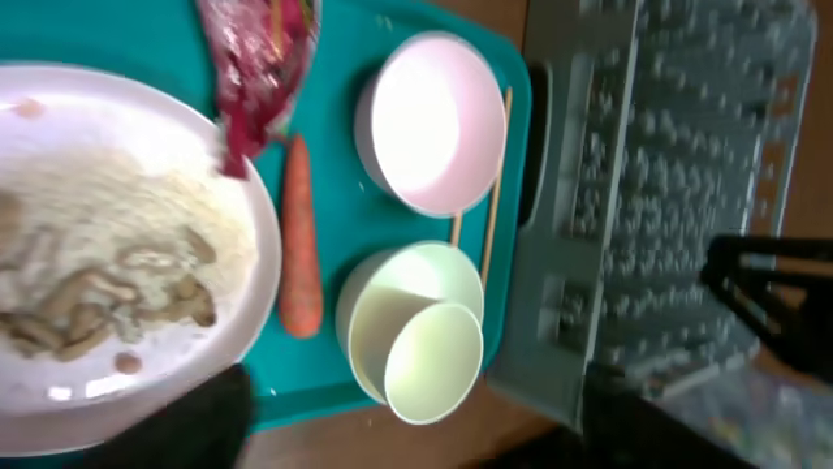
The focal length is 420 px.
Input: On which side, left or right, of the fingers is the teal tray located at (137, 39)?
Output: left
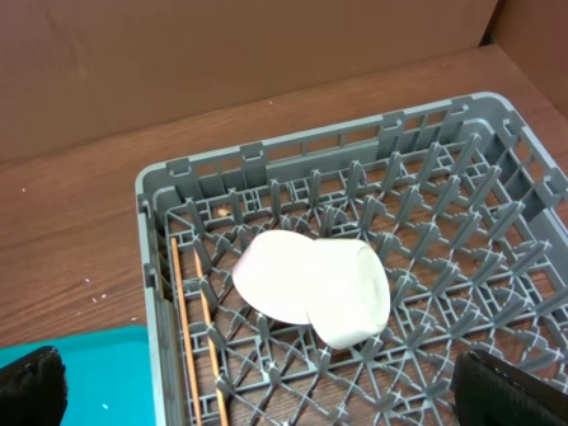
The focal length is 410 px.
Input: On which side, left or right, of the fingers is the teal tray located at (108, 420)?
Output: left
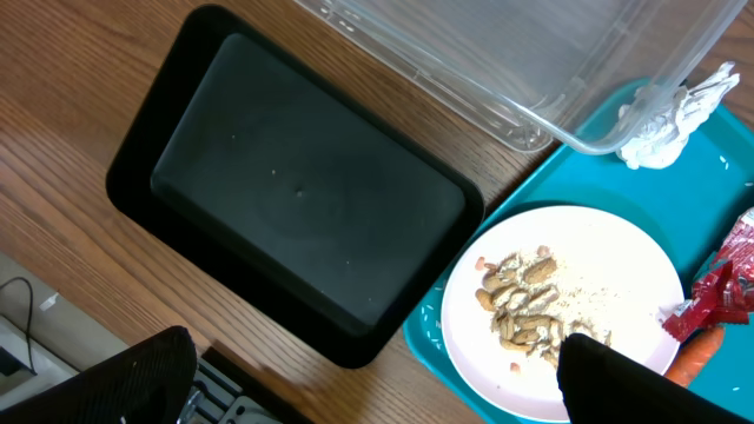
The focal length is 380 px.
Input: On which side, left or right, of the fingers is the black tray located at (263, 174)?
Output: left
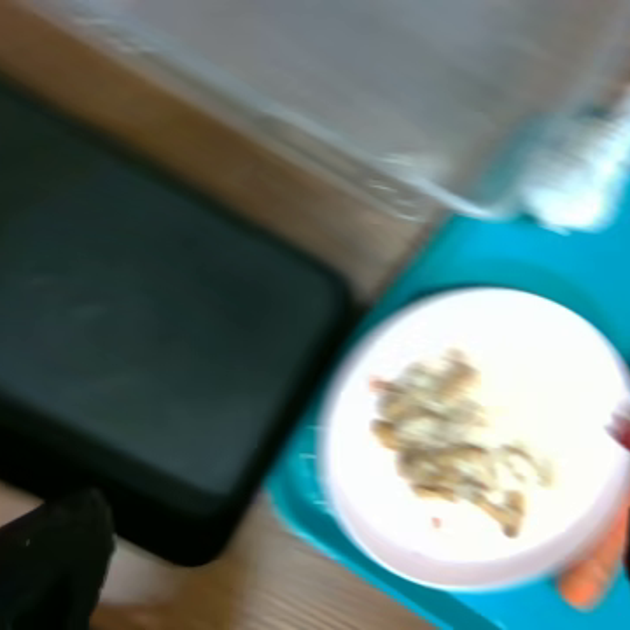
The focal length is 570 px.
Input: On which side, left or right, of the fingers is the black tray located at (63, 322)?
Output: left
